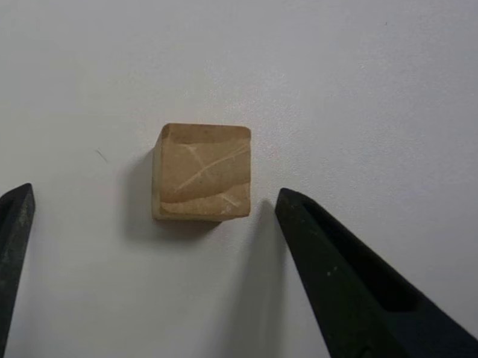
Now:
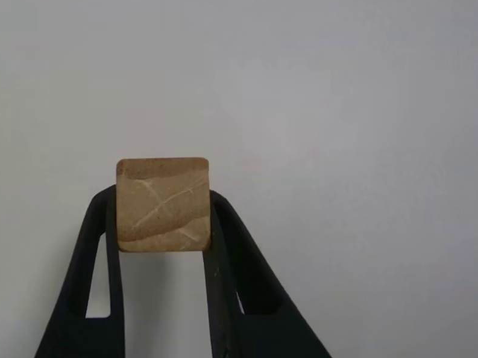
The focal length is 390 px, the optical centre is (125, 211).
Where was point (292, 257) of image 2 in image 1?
[299, 168]
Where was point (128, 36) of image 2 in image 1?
out of view
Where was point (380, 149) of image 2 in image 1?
[406, 44]
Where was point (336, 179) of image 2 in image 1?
[353, 78]
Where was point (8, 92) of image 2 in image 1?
out of view
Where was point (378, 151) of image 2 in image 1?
[404, 46]
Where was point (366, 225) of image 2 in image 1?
[385, 133]
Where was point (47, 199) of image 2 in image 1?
[5, 95]
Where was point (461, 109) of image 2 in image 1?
out of view
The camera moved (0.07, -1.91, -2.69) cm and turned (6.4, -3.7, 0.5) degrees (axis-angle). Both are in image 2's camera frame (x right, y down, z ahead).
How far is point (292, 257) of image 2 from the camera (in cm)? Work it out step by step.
In image 1: (299, 168)
Lens distortion: small
With the camera's turn undone = (299, 168) rotated by (-6.4, 3.7, -0.5) degrees = (329, 209)
Disparity in y = 209 - 257 = -48 px
Pixels from centre = 209 - 211 = -2 px
Depth = (focal length * move down - pixels from centre * move ahead) / disparity = (390 * (-1.91) - (-2) * (-2.69)) / (-48) = (-744.9 - 5.38) / (-48) = -750.28 / (-48) = 15.6 cm
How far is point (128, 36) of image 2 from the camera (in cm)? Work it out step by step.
In image 1: out of view, so can't triangulate
Depth by eye ~ 17.7 cm
